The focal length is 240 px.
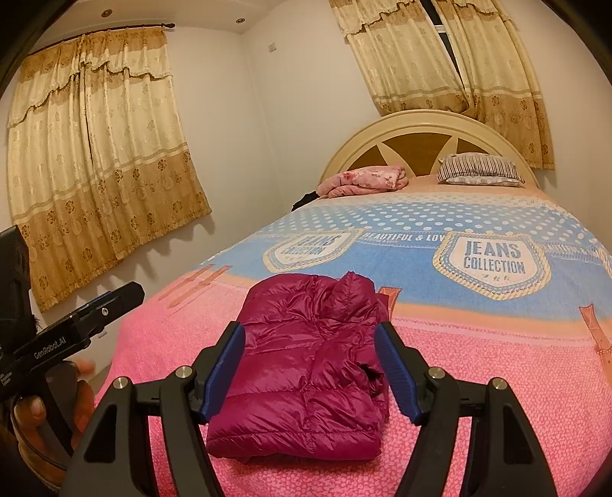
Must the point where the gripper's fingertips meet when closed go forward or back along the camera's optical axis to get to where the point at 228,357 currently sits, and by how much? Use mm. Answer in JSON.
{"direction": "back", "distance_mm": 35}

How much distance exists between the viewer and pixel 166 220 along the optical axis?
1.39 meters

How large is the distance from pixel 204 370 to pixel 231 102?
7.736 feet

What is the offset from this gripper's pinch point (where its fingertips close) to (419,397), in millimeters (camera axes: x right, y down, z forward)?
(38, 11, -62)

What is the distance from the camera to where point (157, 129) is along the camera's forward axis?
1.21 m

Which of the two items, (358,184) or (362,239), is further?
(358,184)

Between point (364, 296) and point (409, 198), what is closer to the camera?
point (364, 296)

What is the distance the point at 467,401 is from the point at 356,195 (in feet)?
4.71

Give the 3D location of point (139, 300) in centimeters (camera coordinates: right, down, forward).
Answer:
(-12.7, 2.8, 14.2)

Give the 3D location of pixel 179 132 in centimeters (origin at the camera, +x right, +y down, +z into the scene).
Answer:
(-95.4, -96.1, 134.6)

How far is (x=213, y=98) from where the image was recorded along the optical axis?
1574 mm

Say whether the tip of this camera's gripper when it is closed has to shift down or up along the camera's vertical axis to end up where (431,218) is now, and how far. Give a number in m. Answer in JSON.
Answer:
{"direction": "up", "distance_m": 0.205}

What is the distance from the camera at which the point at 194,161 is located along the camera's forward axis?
5.078 feet

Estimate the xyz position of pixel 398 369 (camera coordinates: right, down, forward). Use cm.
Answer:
(3.7, 4.4, 8.4)

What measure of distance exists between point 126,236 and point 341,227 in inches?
50.19

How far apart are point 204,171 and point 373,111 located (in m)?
1.43

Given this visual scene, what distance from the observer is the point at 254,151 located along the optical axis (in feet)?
6.67

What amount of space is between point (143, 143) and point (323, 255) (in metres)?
1.49

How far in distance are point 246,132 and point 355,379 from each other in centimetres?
226.5

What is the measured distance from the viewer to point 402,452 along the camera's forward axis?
0.599ft

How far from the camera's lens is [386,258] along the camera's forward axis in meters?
0.60

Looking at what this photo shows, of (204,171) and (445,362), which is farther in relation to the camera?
(204,171)

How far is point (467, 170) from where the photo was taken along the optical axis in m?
1.15

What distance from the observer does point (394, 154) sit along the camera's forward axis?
159.5 cm

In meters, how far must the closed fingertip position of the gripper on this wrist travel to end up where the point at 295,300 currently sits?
0.24

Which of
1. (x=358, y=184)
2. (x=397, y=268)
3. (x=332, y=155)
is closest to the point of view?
(x=397, y=268)

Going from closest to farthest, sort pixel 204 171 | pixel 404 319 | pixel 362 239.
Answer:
pixel 404 319, pixel 362 239, pixel 204 171
